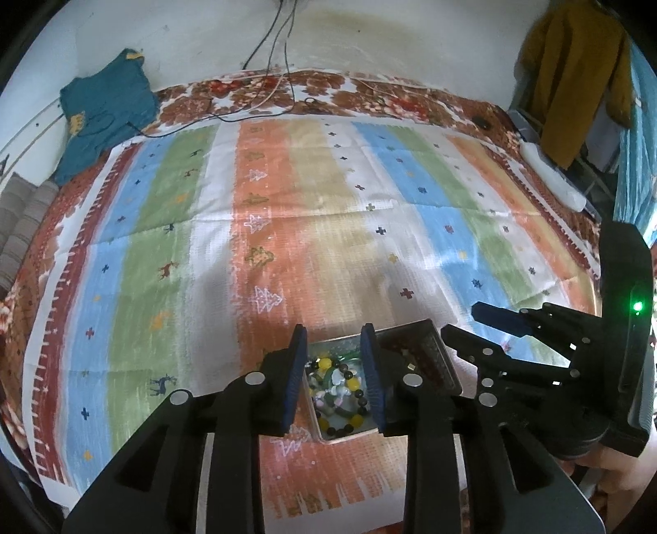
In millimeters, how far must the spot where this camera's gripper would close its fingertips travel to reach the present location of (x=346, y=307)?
185

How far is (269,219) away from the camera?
379 mm

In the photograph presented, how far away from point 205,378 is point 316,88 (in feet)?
2.996

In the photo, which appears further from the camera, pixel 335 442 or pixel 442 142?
pixel 442 142

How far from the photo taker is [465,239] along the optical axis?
1.386ft

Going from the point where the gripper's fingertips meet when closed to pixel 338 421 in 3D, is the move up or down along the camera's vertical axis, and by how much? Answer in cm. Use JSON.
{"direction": "down", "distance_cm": 11.9}

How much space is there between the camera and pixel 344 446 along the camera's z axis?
210 mm

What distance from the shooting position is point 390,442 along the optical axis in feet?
0.705

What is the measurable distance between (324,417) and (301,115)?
2.376 ft

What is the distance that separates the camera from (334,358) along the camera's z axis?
0.262 m

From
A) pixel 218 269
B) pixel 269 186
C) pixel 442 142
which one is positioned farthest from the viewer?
pixel 442 142

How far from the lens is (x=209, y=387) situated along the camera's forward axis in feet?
0.732

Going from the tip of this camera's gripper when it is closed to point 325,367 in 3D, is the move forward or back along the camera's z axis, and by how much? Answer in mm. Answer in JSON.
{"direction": "forward", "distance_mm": 126}

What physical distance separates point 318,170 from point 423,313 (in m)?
0.330

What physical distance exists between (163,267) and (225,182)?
0.200m

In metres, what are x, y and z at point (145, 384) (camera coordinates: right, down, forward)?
(-0.214, 0.129, 0.206)

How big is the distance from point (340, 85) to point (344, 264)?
78.2 centimetres

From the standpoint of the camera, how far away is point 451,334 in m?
0.166

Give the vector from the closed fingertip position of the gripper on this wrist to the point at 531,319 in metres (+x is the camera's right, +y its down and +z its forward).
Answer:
(0.149, 0.002, 0.014)

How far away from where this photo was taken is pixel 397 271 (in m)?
0.356

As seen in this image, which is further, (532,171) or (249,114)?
(532,171)

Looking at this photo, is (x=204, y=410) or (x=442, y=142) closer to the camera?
(x=204, y=410)

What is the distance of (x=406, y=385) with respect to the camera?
0.243 feet

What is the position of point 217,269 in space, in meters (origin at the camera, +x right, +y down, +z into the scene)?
(-0.154, -0.002, 0.312)

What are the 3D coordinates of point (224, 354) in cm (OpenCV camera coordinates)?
(-11.9, 9.2, 24.8)

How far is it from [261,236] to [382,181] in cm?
26.8

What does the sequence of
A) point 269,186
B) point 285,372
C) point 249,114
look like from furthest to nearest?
1. point 249,114
2. point 269,186
3. point 285,372
